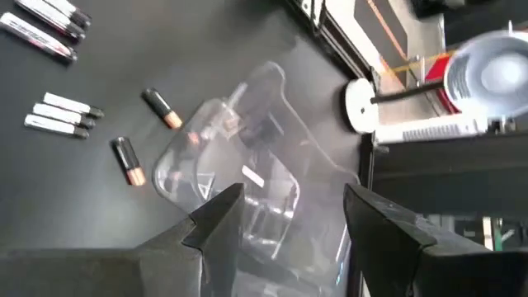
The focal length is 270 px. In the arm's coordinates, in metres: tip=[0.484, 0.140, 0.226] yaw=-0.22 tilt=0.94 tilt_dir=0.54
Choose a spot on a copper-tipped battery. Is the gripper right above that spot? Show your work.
Copper-tipped battery: pixel (129, 161)
Where the gripper would land: (118, 203)
Gap right in the picture ≈ 0.003 m
Gap up in the picture ≈ 0.044 m
Picture right, in the arm's axes = (cos(yaw), sin(yaw)) = (cos(-0.22), sin(-0.22)) = (0.976, -0.218)
Picture up, in the arm's axes = (-sin(yaw), cos(yaw)) = (0.218, 0.976)
Move = gap right * picture right + gap up * picture up = 0.003 * (0.976, -0.218) + 0.044 * (0.218, 0.976) = (0.013, 0.042) m
Goal = tip + move = (0.484, 0.140) + (0.013, 0.042) = (0.497, 0.182) m
Distance to move = sqrt(0.013^2 + 0.042^2) = 0.044 m
Lined up (within 0.02 m)? 0.044 >= 0.02, so no
